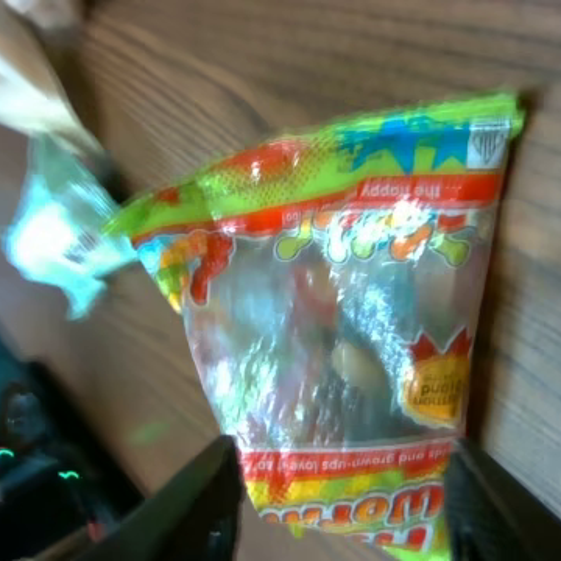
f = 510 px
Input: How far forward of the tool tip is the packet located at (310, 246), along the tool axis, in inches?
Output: ~2.2 inches
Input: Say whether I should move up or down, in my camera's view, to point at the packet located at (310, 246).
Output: up
